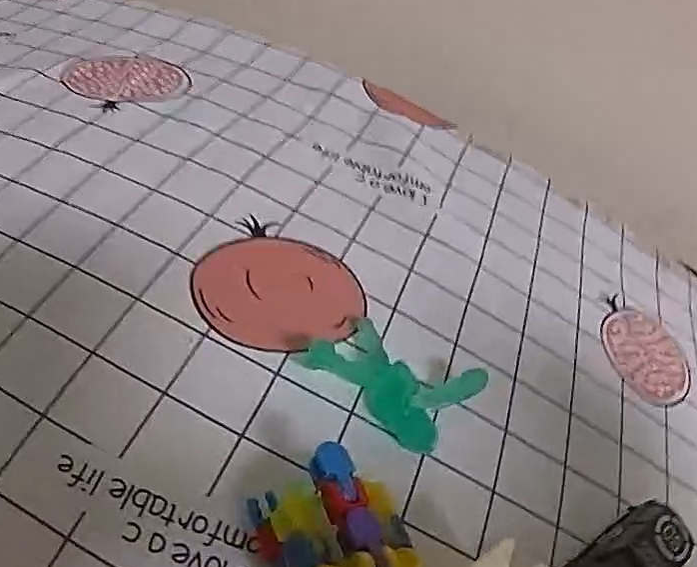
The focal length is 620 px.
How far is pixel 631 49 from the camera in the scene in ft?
1.201

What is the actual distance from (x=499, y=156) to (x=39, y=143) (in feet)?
0.902

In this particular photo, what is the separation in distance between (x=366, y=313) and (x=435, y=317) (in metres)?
0.032

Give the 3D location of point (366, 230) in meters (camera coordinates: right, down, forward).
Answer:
(0.009, -0.025, 0.287)

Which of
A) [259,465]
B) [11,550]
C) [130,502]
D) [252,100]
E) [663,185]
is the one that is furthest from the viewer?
[663,185]

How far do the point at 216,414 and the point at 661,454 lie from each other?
203 mm

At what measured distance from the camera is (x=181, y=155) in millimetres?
285

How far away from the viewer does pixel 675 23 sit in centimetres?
34.5

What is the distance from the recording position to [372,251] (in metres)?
0.278

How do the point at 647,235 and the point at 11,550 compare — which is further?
the point at 647,235

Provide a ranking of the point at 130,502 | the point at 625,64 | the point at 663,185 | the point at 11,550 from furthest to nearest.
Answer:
the point at 663,185 → the point at 625,64 → the point at 130,502 → the point at 11,550

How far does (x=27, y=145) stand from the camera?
261 millimetres

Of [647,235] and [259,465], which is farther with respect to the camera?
[647,235]

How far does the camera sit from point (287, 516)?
145 millimetres

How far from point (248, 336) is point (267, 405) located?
30 millimetres

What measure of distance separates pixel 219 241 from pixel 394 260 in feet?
0.260

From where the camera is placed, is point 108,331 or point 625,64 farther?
point 625,64

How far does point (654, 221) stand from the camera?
421 mm

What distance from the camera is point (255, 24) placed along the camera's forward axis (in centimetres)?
43.4

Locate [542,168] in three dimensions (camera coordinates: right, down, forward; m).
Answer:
(0.138, -0.087, 0.425)

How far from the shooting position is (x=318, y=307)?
24.2 cm

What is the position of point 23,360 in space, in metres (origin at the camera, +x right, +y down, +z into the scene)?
(-0.108, 0.021, 0.183)

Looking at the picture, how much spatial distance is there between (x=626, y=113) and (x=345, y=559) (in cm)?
37.2
